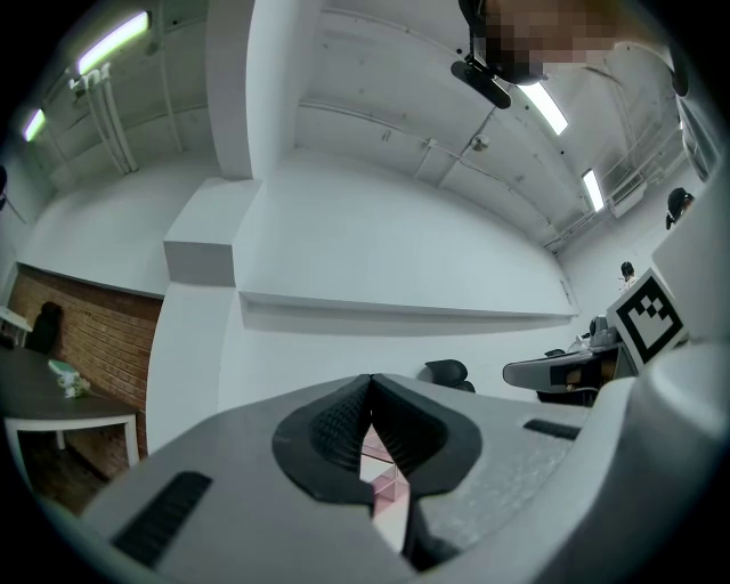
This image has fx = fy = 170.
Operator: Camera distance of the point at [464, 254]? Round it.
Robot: Along the camera's viewing axis, the point at [464, 254] is 1.4 m out.
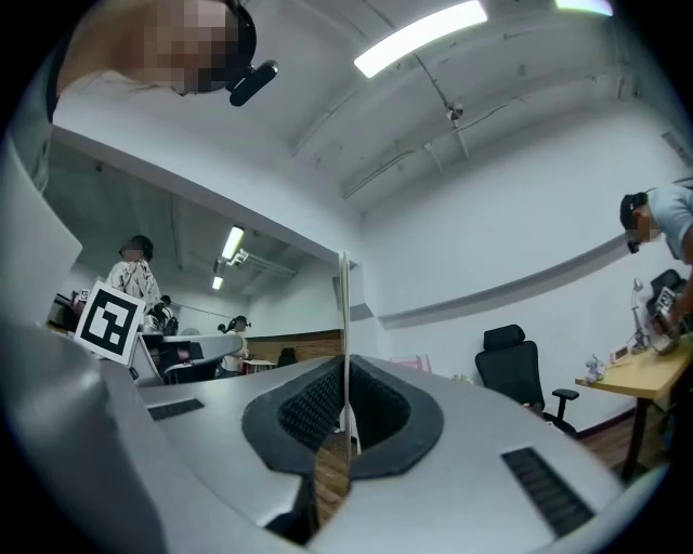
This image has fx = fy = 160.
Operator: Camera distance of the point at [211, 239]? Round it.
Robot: Along the camera's viewing axis, the point at [211, 239] is 3.0 m out.
